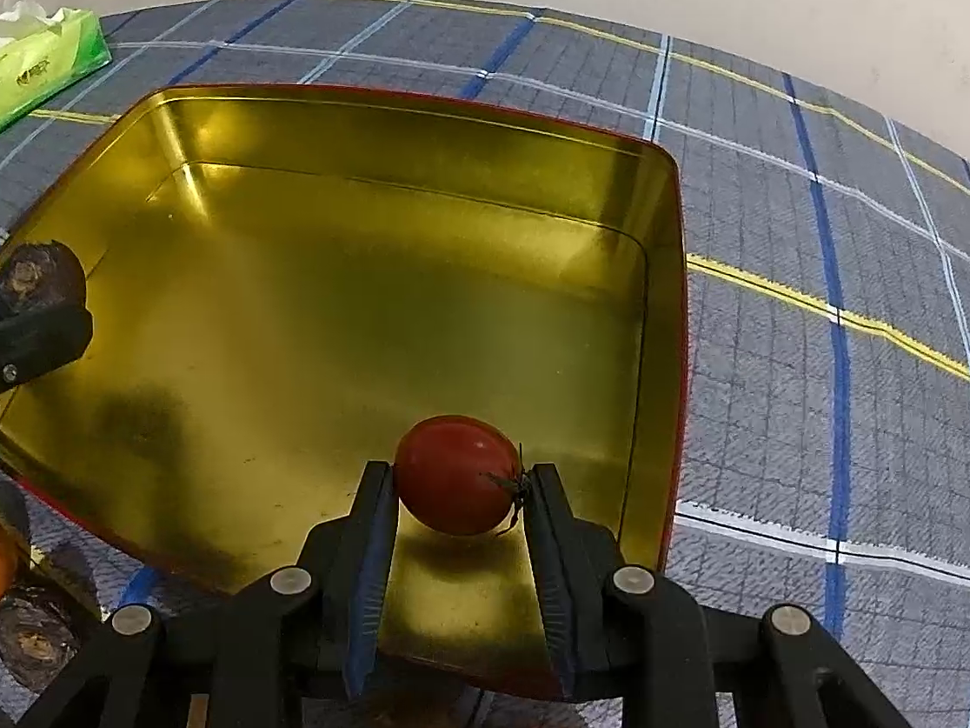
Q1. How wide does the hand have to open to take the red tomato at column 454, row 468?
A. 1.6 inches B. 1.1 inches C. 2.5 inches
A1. B.

